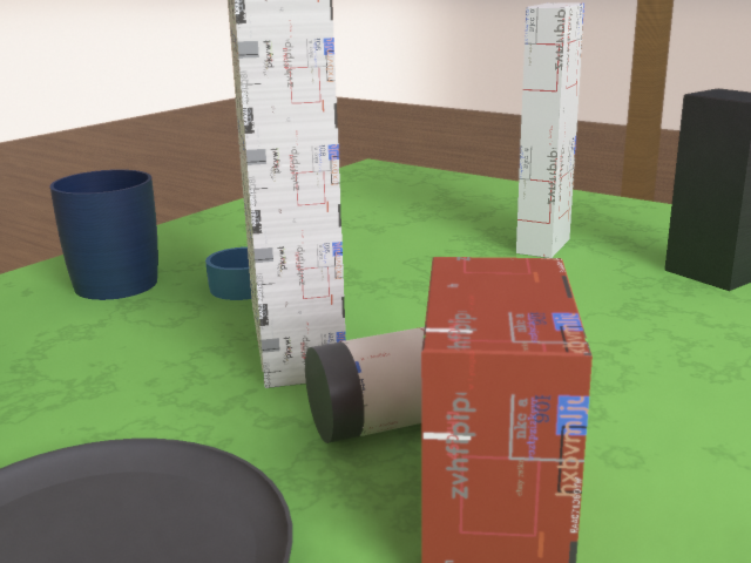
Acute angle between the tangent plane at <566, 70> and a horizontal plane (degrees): 90
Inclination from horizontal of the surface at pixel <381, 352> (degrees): 23
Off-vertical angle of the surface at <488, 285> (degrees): 90
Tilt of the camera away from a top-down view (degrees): 69
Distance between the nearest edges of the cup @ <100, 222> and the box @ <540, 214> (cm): 26.5
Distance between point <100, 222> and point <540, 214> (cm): 31.3
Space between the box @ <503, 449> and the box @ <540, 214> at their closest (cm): 27.2
